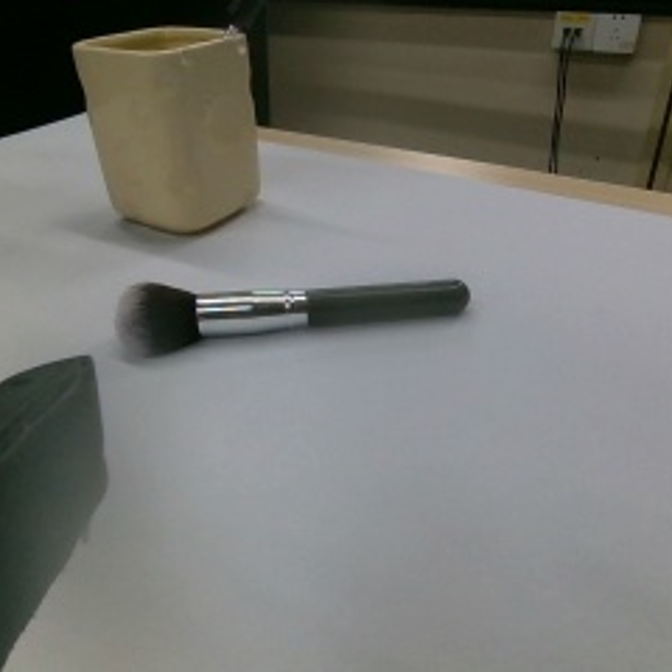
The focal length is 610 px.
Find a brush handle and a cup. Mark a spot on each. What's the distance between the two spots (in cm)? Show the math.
Brush handle: pixel (404, 301), depth ~ 29.0 cm
Cup: pixel (163, 77), depth ~ 32.6 cm
Difference across the image ~ 17.6 cm
Depth difference = 32.6 - 29.0 = 3.6 cm
Straight-line distance = sqrt(difference across the image**2 + depth difference**2) = sqrt(17.6**2 + 3.6**2) = 18.0 cm
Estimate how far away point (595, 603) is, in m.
0.172
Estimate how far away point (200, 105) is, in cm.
34.6
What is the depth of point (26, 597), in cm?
6.8
